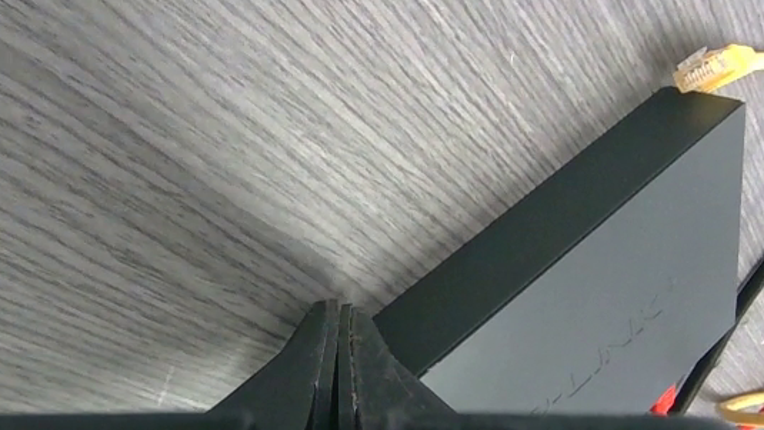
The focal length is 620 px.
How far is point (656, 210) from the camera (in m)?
0.166
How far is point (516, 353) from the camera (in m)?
0.159
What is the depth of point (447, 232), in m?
0.165
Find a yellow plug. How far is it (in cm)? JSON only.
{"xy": [710, 69], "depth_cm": 18.5}
